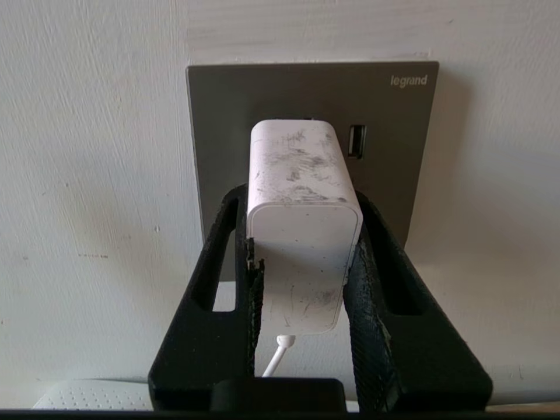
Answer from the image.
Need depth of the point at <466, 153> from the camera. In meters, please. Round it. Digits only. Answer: 0.16
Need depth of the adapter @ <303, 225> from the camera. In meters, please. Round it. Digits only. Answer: 0.10
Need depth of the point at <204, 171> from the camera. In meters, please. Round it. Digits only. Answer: 0.15
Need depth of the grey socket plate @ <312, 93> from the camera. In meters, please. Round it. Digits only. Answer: 0.14
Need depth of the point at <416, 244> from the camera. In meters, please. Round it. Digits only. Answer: 0.18
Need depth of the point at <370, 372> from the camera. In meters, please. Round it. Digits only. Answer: 0.08
